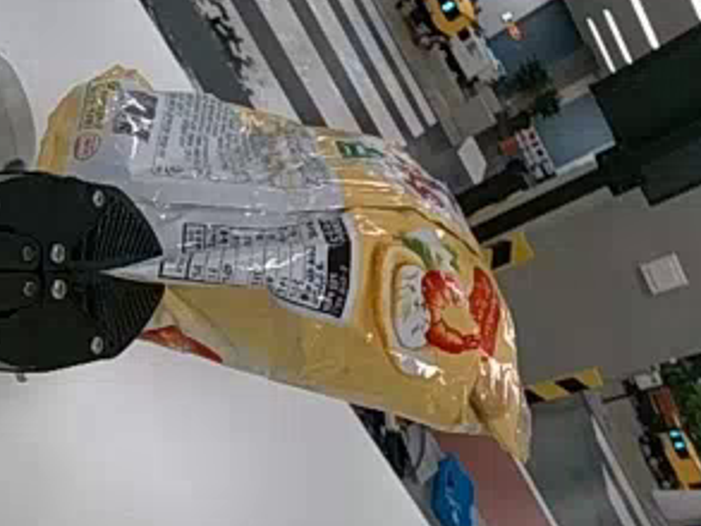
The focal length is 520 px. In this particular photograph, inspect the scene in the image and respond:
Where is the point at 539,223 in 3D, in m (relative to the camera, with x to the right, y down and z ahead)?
(0.741, -0.155, 2.089)

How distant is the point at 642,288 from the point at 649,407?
7213 mm

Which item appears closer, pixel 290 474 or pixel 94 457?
pixel 94 457

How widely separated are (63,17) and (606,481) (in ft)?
21.17

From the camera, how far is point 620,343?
6.736ft

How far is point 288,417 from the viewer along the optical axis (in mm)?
540

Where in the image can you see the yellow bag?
[288, 331]

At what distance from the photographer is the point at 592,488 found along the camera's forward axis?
492.0 cm

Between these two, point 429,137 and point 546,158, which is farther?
point 546,158

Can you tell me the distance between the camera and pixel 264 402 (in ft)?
1.70

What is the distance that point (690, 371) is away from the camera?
7829mm

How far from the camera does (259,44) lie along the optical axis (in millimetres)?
2702

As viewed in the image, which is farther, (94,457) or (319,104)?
(319,104)

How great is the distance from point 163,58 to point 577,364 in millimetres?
2035

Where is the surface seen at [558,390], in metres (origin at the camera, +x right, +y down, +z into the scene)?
(0.858, 0.532, 2.187)

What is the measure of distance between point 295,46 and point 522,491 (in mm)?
3115

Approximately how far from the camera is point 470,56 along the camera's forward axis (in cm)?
828.2

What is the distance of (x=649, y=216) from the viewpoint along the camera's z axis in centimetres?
191.5
